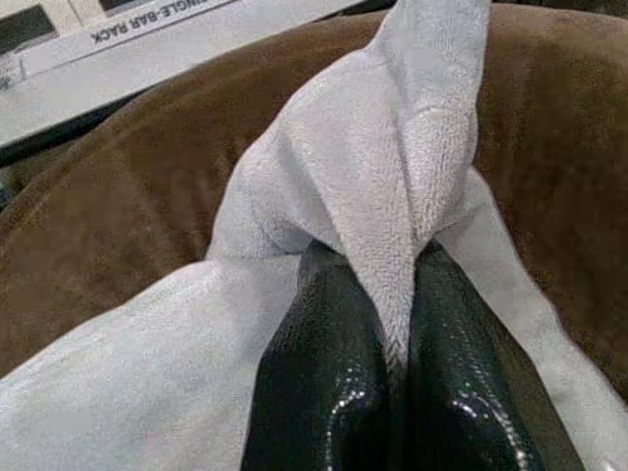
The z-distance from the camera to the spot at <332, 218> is 8 cm.
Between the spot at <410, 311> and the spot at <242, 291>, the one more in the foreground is the spot at <410, 311>.
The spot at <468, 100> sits 9 cm from the camera.
